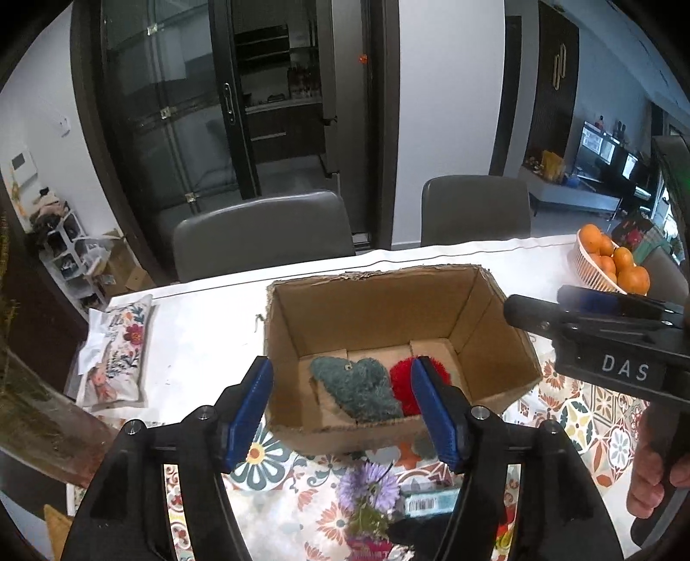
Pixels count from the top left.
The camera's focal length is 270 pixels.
closer to viewer the point at 250,259 vs the point at 286,114	point at 250,259
estimated depth of the point at 361,484 (m)	0.215
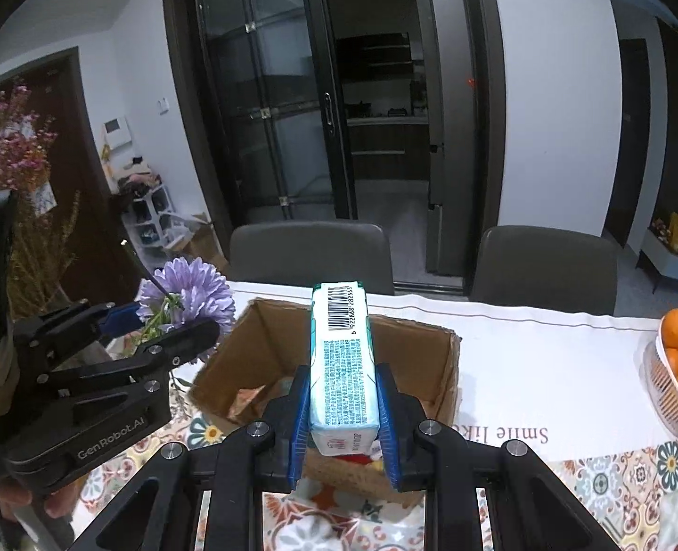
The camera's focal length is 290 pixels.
closer to viewer the point at 415,331 vs the point at 261,78	point at 415,331
estimated depth of the point at 287,80 (m)	1.151
